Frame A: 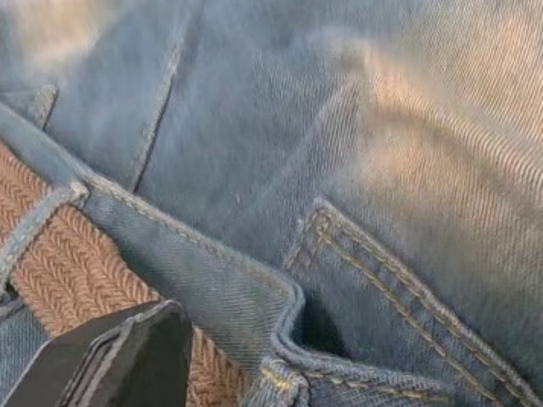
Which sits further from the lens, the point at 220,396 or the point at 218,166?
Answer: The point at 218,166.
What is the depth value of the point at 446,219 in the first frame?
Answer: ~0.116 m.
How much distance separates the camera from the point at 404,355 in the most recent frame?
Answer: ~0.109 m.
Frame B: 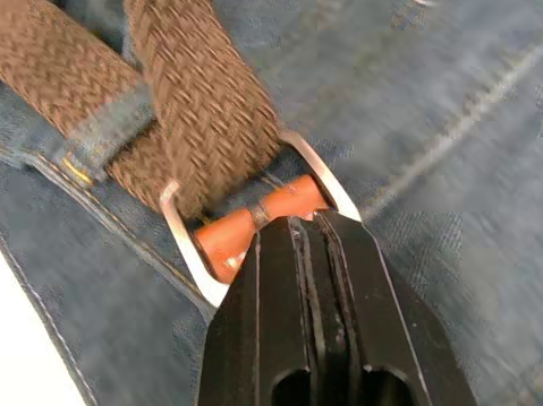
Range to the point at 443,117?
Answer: ~0.127 m.
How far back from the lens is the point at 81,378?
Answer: ~0.118 m.
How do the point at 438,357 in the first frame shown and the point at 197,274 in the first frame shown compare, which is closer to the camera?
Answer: The point at 438,357 in the first frame shown.
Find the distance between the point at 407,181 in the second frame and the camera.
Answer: ~0.122 m.
